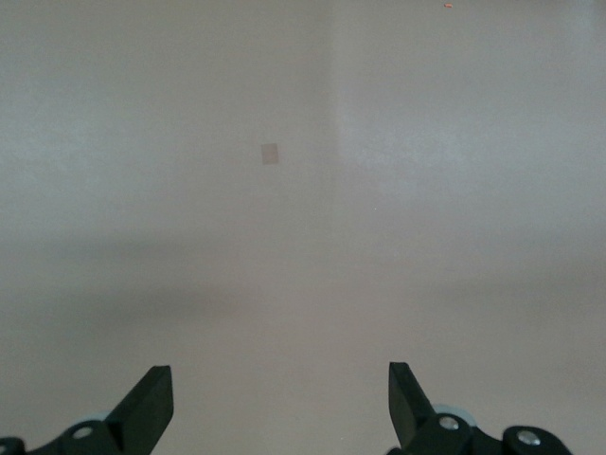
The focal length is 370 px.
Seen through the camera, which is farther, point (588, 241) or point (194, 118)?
point (588, 241)

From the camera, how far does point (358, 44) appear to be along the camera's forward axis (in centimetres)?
53.4

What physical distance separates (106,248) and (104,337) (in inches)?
5.44

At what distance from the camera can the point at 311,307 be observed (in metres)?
0.57

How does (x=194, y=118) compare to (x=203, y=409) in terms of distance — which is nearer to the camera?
(x=194, y=118)

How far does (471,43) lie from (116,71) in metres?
0.52

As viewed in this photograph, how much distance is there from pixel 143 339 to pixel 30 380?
181 millimetres

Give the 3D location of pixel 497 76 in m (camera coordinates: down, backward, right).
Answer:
(-0.236, -0.554, 0.292)

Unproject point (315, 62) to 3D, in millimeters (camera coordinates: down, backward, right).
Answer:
(-247, -532, 14)

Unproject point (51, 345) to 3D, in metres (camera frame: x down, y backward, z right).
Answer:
(0.173, -0.552, -0.386)

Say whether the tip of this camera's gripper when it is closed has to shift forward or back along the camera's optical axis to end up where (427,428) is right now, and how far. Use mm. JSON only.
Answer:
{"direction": "back", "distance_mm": 62}

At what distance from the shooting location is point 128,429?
0.12 metres

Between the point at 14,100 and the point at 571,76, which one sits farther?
the point at 571,76

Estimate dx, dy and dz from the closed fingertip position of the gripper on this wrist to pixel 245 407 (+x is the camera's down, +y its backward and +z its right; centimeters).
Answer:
(21.9, -42.2, -8.6)

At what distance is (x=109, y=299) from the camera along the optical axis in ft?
1.81

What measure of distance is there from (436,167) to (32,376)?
69.6 cm

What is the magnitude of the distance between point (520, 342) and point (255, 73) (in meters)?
0.60

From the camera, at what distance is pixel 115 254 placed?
543 mm

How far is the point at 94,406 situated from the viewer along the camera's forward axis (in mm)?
568

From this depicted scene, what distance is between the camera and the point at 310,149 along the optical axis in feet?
1.79

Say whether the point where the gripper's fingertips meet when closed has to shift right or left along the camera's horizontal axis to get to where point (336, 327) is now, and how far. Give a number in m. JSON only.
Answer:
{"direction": "right", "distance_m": 0.059}

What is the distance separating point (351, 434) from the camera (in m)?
0.60

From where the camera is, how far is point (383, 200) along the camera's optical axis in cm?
56.3

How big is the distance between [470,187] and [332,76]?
0.887 ft

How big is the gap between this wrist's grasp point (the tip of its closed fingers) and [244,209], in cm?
40.4
